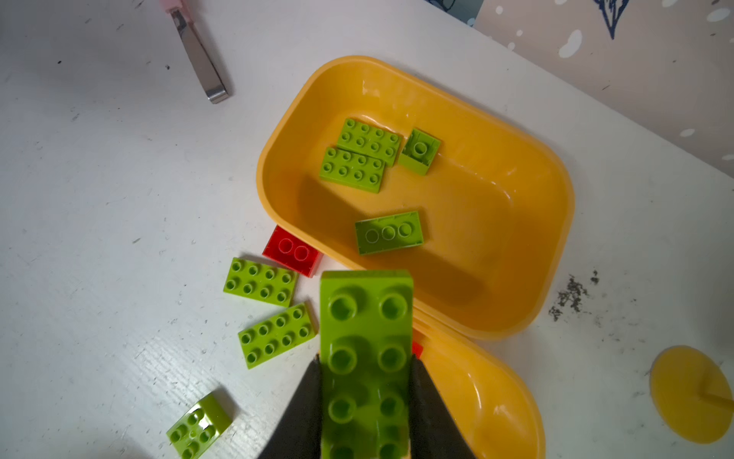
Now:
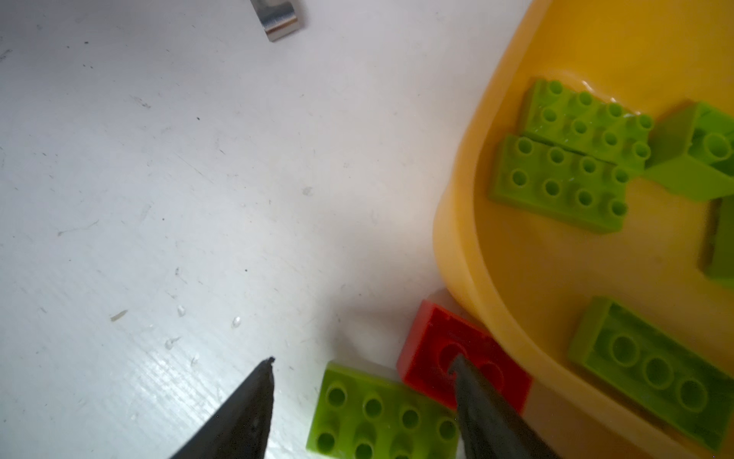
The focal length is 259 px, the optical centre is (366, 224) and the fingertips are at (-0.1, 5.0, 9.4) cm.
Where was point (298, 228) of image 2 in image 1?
[225, 196]
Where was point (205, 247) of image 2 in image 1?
[179, 207]
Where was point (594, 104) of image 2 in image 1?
[367, 130]
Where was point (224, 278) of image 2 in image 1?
[188, 221]
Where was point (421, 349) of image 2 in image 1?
[272, 242]
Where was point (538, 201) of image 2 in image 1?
[335, 177]
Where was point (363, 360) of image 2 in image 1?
[253, 256]
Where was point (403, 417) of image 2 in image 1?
[266, 274]
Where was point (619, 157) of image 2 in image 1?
[378, 155]
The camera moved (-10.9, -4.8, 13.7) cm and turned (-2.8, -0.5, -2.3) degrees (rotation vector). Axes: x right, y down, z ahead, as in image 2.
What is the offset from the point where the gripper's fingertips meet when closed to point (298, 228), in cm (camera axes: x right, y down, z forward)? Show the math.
Match in image 1: (225, 196)
Lens distortion: small
Without the rotation = (225, 196) rotated by (2.8, 0.5, 2.3) degrees = (228, 178)
Parallax in x = 228 − 298 = -70 px
Pixels from centre = 228 − 366 = -138 px
Depth = (focal length × move right − pixels from centre × move ahead) / parallax = (259 × (-10.9) − (-138) × 13.7) / (-70) = (-2823.1 − (-1890.6)) / (-70) = -932.5 / (-70) = 13.3 cm
Right of the camera = (x − centre x) × depth / focal length = (298 − 366) × 13.3 / 259 = -3.5 cm
Down from the camera = (y − centre y) × depth / focal length = (228 − 224) × 13.3 / 259 = 0.2 cm
From the fingertips = (right, down, depth) − fingertips = (-3.5, 0.2, 13.3) − (-0.1, 5.0, 9.4) = (-3.4, -4.8, 3.9) cm
Would closing now pinch that exact spot? no
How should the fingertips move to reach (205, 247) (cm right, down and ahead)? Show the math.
Match in image 1: (179, 207)
Lens distortion: small
Without the rotation = (179, 207) rotated by (2.8, 0.5, 2.3) degrees = (183, 187)
Parallax in y = 187 − 247 = -60 px
Pixels from centre = 187 − 224 = -37 px
Depth = (focal length × move down − pixels from centre × move ahead) / parallax = (259 × (-4.8) − (-37) × 13.7) / (-60) = (-1243.2 − (-506.9)) / (-60) = -736.3 / (-60) = 12.3 cm
Right of the camera = (x − centre x) × depth / focal length = (205 − 366) × 12.3 / 259 = -7.6 cm
Down from the camera = (y − centre y) × depth / focal length = (247 − 224) × 12.3 / 259 = 1.1 cm
From the fingertips = (right, down, depth) − fingertips = (-7.6, 1.1, 12.3) − (-0.1, 5.0, 9.4) = (-7.5, -3.9, 2.9) cm
Would closing now pinch that exact spot? no
